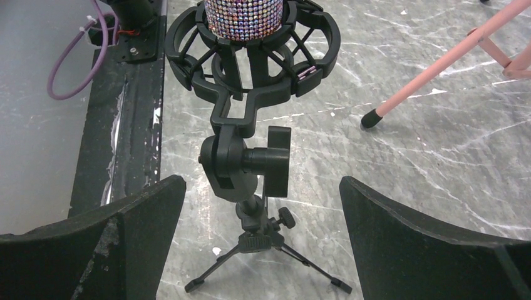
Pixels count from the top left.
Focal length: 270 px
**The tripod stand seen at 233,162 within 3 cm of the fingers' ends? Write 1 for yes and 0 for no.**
0

